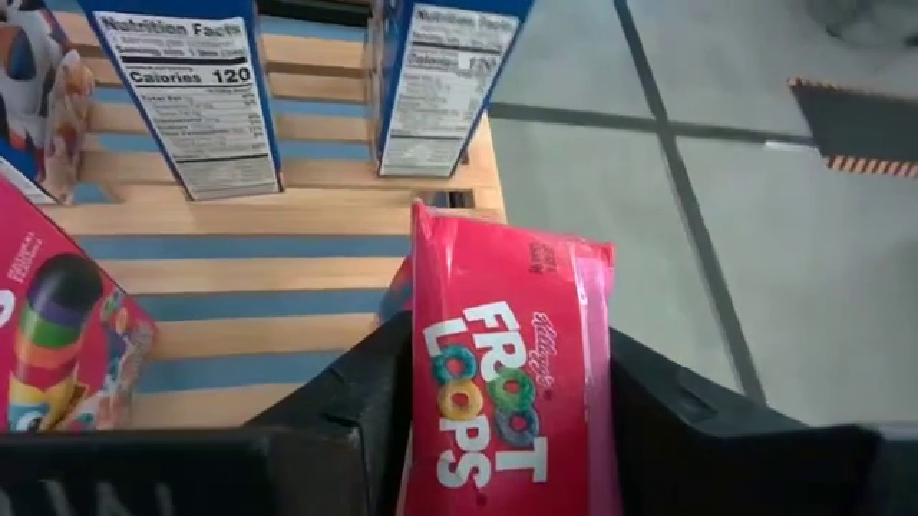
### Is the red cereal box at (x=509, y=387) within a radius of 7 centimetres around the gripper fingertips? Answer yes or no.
Yes.

